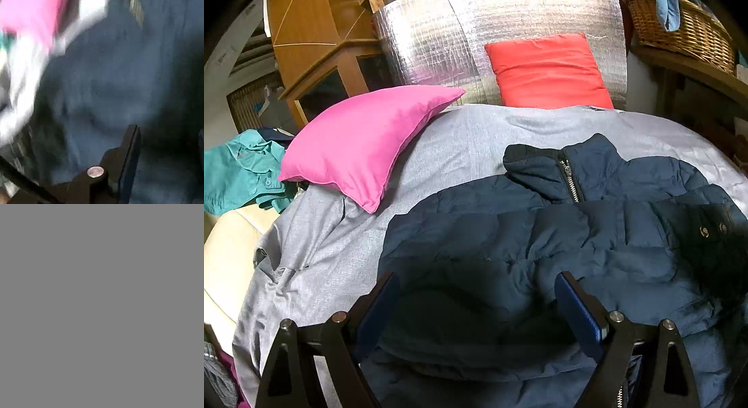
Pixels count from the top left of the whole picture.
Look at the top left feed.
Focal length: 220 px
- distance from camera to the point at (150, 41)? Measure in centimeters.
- 23.3 centimeters
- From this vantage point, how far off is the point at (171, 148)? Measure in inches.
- 6.5 inches
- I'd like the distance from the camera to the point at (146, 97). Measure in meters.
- 0.205 meters
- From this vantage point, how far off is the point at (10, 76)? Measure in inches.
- 27.4 inches
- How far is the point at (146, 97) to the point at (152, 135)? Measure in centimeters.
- 4.0 centimeters
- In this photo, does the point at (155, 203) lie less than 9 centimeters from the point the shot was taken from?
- no
